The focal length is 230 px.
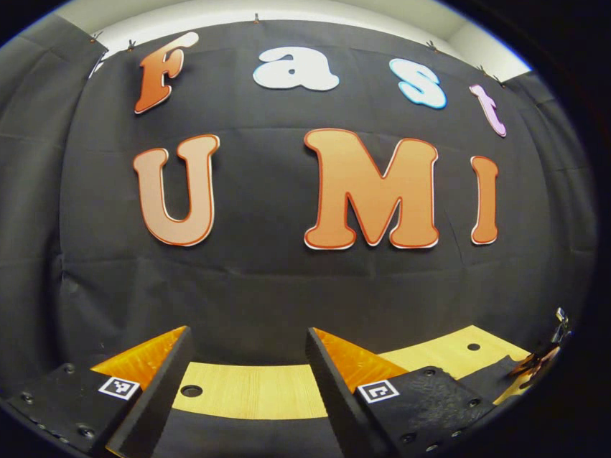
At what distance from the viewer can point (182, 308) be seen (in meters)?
0.57

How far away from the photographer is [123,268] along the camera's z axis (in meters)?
0.55

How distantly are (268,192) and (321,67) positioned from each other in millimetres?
504

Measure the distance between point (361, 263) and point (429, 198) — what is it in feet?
0.95

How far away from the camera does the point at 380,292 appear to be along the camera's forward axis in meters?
0.62

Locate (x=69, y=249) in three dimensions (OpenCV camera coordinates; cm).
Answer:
(-74.3, 7.1, 43.9)

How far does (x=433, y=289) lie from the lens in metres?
0.65

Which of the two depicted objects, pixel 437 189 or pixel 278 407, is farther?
pixel 437 189

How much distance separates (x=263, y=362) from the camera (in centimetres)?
59.8

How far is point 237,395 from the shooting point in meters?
0.45

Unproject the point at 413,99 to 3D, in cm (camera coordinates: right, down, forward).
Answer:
(37.9, -46.0, 56.9)

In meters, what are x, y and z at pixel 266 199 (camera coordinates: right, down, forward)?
(-0.097, -0.085, 0.574)

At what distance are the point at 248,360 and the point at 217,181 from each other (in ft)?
2.03

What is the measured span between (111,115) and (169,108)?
0.26 metres

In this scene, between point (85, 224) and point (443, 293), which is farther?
point (443, 293)

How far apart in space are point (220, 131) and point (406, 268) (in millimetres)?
690

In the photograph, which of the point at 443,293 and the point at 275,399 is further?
the point at 443,293

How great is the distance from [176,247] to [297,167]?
42.2 centimetres

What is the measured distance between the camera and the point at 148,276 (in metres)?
0.57

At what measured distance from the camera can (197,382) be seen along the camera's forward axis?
46.8 cm

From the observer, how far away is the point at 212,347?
57.7 cm
